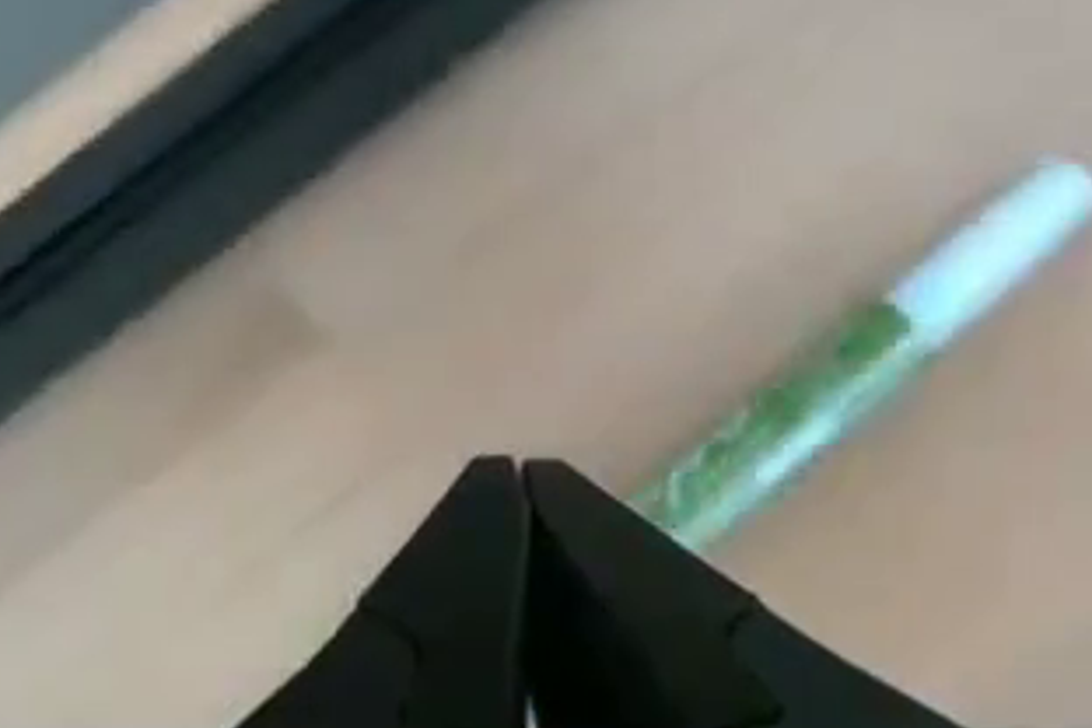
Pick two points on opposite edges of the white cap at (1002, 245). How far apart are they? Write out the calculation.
Physical size ≈ 3.0 cm
Edges: (910, 321), (1089, 175)
Size in the image = sqrt((1089 - 910)^2 + (321 - 175)^2) = 231 px
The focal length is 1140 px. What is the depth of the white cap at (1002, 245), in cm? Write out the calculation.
Distance = focal length * physical size / size in the image = 1140 * 3.0 / 231 = 14.8 cm
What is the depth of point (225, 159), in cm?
14.2
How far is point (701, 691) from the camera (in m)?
0.06
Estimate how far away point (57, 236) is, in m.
0.14
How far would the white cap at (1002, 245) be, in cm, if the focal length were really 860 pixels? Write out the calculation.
Distance = focal length * physical size / size in the image = 860 * 3.0 / 231 = 11.2 cm
